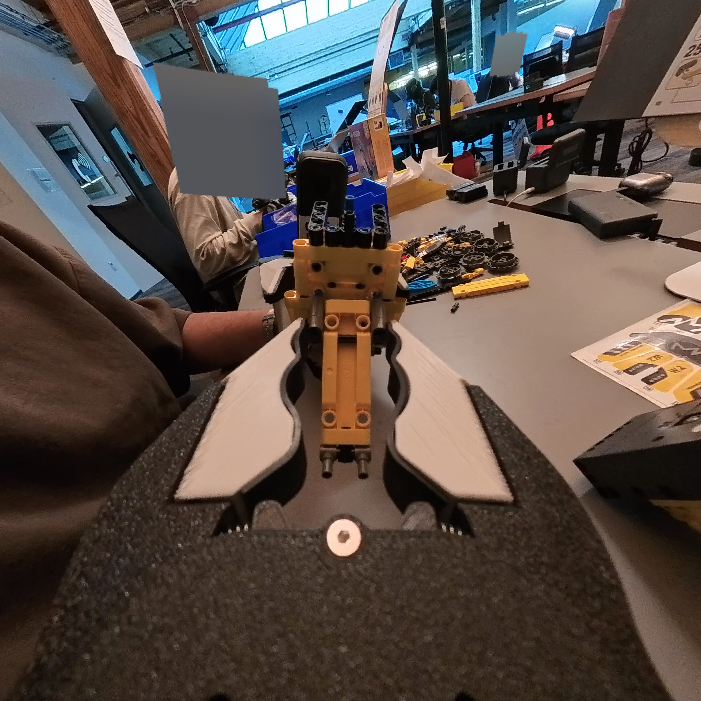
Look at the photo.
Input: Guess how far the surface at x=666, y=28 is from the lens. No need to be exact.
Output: 0.26m
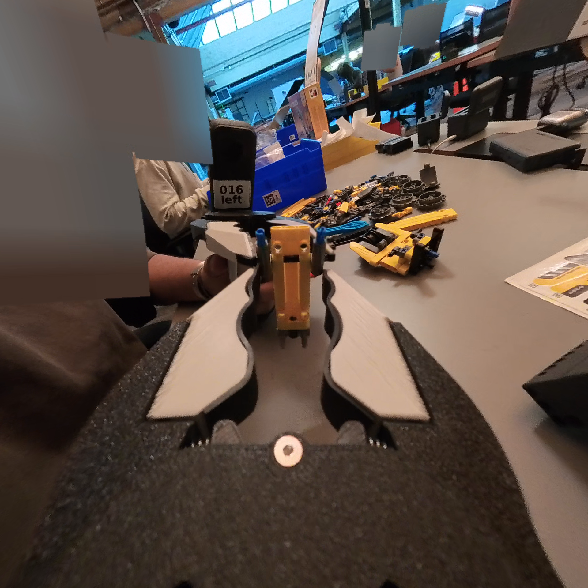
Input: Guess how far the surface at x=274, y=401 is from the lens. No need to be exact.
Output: 0.21m
